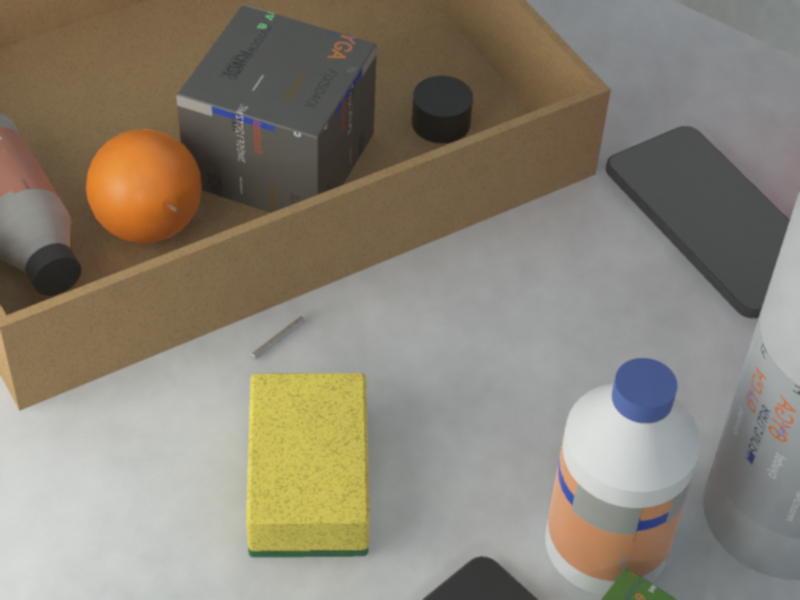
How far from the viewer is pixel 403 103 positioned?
1107mm

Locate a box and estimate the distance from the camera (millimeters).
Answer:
(278,110), 984 millimeters

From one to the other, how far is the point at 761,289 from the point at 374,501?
28.2 centimetres

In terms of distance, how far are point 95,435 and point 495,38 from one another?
39.5cm

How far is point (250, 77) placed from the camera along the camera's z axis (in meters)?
1.002

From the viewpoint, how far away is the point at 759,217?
1.043m

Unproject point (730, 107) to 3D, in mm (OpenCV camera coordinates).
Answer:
(226, -132, 1121)

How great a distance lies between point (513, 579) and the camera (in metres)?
0.866

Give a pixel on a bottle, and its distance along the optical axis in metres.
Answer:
(33,218), 0.965 metres

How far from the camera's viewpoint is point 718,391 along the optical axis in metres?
0.962

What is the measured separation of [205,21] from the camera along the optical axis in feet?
3.788

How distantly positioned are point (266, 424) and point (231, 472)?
1.65 inches

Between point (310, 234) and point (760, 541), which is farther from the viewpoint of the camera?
point (310, 234)

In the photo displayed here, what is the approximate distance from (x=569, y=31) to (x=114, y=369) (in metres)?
0.426

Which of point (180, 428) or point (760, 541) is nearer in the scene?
point (760, 541)

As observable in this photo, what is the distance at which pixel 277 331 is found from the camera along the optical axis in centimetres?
97.9

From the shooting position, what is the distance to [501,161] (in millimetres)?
1010

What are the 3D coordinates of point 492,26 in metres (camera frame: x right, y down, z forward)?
(0.063, -0.185, 1.111)

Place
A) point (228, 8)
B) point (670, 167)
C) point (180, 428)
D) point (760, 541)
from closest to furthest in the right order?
point (760, 541) → point (180, 428) → point (670, 167) → point (228, 8)
